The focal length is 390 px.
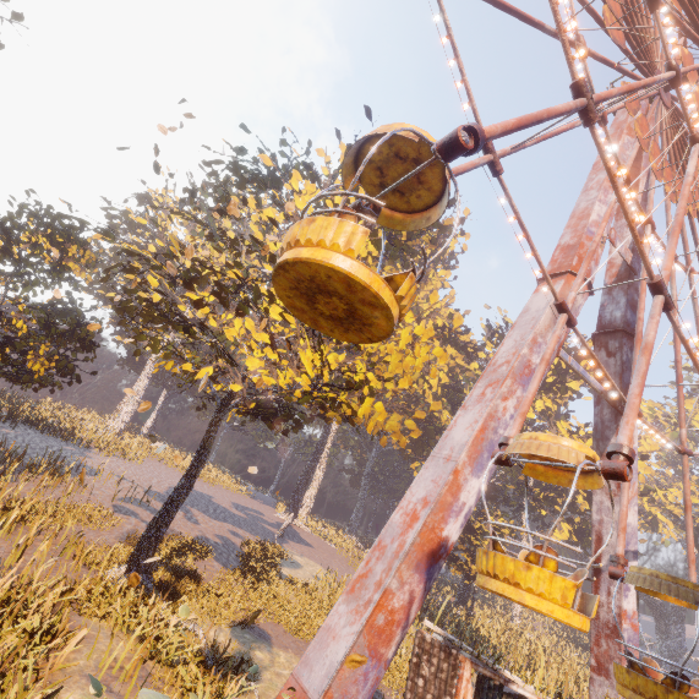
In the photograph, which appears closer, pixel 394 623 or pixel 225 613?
pixel 394 623

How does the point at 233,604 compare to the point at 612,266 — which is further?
the point at 612,266

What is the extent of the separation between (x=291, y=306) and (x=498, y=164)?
6823 mm

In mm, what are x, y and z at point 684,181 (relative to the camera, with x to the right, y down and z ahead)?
(9481, -4763, 11156)

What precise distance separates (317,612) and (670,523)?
4687 cm

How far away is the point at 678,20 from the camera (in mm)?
13044

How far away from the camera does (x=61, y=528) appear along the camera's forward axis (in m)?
15.7

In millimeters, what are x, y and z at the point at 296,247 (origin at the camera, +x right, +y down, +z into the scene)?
(-571, -1107, 4217)

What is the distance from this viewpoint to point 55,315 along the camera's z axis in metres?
19.5

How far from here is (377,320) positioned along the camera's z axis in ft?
14.8

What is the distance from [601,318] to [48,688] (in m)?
20.4

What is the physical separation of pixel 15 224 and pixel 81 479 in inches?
598

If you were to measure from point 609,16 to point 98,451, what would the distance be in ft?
132

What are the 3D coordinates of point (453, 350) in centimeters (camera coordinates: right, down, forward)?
(1140, 6, 4314)

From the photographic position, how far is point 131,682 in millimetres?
8776

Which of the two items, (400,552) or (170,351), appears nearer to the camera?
(400,552)

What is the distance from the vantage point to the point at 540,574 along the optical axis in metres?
5.63

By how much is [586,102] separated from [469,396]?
771cm

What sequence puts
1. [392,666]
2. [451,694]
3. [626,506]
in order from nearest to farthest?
[451,694] → [626,506] → [392,666]

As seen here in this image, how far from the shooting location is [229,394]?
16.4m

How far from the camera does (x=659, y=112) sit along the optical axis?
57.9ft

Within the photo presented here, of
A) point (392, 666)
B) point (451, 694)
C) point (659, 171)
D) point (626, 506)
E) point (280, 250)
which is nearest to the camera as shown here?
point (280, 250)

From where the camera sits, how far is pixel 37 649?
28.1ft
